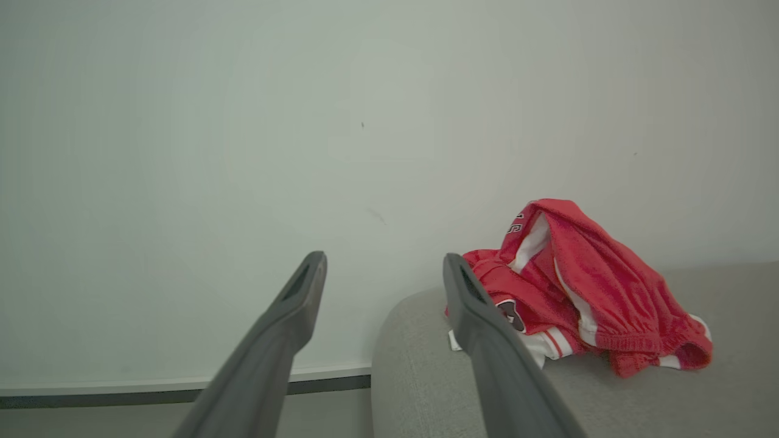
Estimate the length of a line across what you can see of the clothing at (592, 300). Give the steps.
Real span ≈ 12.3 cm
Edge pixels: (549, 351), (634, 253)
Span in pixels = √((634 − 549)² + (351 − 253)²) = 130 px
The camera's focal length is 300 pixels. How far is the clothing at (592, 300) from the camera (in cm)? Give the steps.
Depth = focal length × real span / span in pixels = 300 × 12.3 / 130 = 28.4 cm
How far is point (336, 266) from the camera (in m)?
0.600
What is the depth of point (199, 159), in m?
0.501
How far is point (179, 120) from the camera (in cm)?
47.6
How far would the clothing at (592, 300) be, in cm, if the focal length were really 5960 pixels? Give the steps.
Depth = focal length × real span / span in pixels = 5960 × 12.3 / 130 = 563.9 cm
